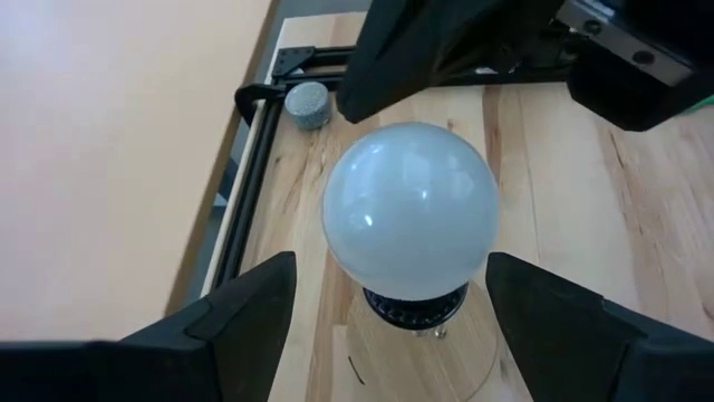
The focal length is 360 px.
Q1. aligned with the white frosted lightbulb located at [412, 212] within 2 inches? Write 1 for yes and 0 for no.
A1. 1

